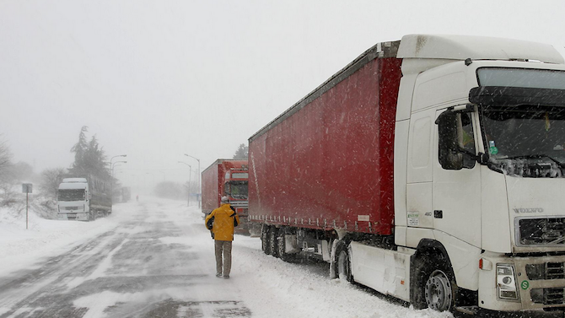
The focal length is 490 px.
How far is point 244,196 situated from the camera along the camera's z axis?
81.9 ft

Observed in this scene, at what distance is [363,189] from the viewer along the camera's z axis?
26.9ft

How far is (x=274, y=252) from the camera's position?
15.6 meters

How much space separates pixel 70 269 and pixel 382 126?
927 cm

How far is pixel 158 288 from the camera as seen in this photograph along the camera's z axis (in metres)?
9.69

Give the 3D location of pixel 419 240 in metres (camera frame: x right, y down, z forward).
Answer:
(1.91, 1.14, 6.80)

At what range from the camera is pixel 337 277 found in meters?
10.0

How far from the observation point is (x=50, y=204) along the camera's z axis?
4800 centimetres

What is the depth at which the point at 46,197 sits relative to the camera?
56.5m

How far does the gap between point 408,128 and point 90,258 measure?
38.6 ft

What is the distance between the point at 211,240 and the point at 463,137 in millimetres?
16873

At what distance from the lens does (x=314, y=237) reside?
11.9m

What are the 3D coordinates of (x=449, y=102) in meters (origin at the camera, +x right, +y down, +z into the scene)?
(2.16, -0.73, 6.30)

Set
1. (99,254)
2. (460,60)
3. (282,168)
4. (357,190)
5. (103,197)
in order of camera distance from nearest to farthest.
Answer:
(460,60), (357,190), (282,168), (99,254), (103,197)

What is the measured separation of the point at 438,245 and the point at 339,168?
3.33 m

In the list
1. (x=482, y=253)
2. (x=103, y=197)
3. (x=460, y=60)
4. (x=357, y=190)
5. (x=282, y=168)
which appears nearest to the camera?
(x=482, y=253)

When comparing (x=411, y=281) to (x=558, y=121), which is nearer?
(x=558, y=121)

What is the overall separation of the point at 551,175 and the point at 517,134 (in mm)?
592

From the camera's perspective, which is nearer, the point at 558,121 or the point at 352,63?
the point at 558,121

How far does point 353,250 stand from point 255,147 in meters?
9.52

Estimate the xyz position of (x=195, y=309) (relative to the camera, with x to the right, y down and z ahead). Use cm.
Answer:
(-140, 241, 785)

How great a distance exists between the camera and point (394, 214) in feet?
24.8

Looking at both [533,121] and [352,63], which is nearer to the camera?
[533,121]
